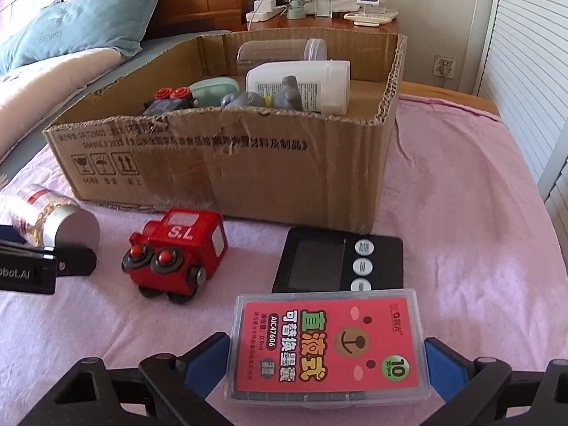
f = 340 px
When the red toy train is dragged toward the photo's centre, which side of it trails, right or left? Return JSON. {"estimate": "left"}
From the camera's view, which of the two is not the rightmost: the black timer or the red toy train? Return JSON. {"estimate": "the red toy train"}
